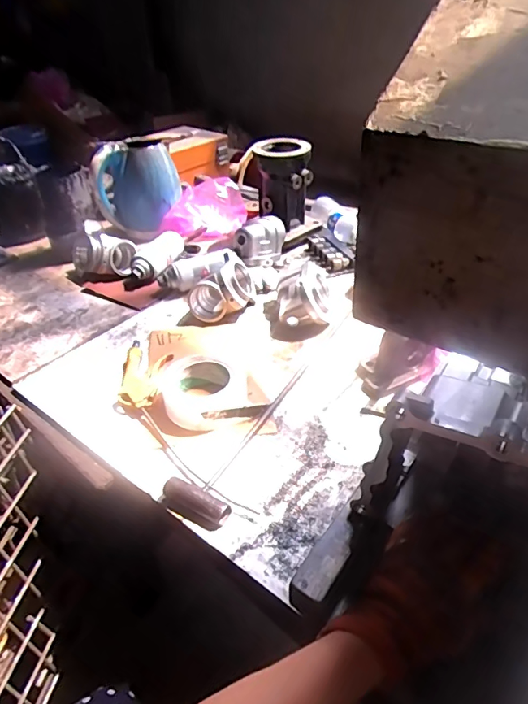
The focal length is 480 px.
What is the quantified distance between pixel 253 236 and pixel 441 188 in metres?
0.794

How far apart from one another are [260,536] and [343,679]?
0.206 meters

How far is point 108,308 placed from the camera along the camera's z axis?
3.100 ft

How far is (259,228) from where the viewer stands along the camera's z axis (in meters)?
1.007

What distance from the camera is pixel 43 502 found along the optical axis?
744 millimetres

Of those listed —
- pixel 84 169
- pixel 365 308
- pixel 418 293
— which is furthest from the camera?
pixel 84 169

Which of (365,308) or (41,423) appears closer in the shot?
(365,308)

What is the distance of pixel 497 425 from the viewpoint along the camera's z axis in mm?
354

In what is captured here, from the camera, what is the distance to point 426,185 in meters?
0.215

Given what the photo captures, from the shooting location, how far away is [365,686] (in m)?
0.363

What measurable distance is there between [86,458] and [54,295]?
45.4 centimetres

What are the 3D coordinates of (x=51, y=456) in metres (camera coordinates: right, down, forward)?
(-0.330, 0.162, 0.751)

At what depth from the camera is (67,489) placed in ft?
2.518

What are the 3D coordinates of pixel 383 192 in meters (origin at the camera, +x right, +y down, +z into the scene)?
(0.056, -0.075, 0.228)

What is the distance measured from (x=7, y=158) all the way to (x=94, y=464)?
1041 millimetres

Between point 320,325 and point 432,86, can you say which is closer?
point 432,86

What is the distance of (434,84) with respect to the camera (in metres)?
0.216

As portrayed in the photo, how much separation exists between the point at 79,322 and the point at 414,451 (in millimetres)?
662

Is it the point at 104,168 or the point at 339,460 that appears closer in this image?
the point at 339,460

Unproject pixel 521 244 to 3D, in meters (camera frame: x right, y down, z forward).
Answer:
(0.110, -0.046, 0.207)

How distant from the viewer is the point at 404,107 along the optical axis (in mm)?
214

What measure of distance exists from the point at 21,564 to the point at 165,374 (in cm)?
33.0

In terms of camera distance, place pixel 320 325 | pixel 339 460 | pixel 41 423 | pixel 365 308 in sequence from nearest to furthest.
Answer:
1. pixel 365 308
2. pixel 339 460
3. pixel 41 423
4. pixel 320 325
